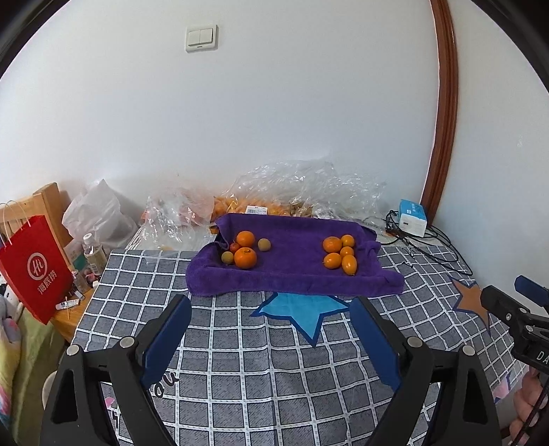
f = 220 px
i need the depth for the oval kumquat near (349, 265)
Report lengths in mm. 391
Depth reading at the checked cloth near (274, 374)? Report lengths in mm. 222
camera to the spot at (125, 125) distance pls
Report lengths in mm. 503
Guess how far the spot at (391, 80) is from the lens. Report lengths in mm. 496
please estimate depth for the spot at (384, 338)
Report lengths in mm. 70
